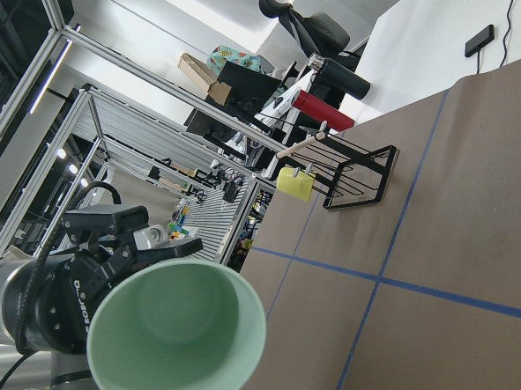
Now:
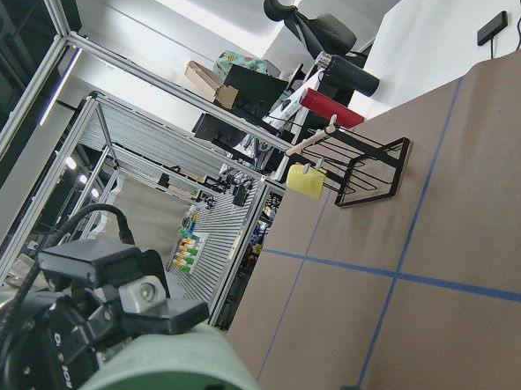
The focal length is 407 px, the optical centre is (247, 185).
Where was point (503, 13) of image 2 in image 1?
[490, 27]
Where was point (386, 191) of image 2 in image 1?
[372, 197]
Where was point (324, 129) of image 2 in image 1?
[314, 135]
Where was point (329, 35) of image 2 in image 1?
[323, 34]
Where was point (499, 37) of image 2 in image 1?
[485, 50]
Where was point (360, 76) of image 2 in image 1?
[352, 79]
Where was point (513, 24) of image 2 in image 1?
[499, 38]
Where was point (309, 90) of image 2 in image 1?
[301, 91]
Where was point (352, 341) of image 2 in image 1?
[334, 340]
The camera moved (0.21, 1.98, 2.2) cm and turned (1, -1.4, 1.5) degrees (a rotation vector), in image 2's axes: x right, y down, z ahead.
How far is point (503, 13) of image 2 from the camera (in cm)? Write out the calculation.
In image 1: (490, 27)
Lens distortion: small
Without the rotation = (490, 27) rotated by (-1, 1.4, -1.5) degrees = (498, 26)
Parallax in y = 26 - 13 = 13 px
Pixels from centre = 26 - 185 = -159 px
Depth = (focal length * move down - pixels from centre * move ahead) / parallax = (407 * 1.98 - (-159) * 2.2) / 13 = (805.86 - (-349.8)) / 13 = 1155.66 / 13 = 88.9 cm
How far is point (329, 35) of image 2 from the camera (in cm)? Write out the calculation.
In image 1: (323, 34)
Lens distortion: small
Without the rotation = (323, 34) rotated by (-1, 1.4, -1.5) degrees = (329, 39)
Parallax in y = 39 - 35 = 4 px, too small to triangulate
Estimated depth ~ 272.8 cm
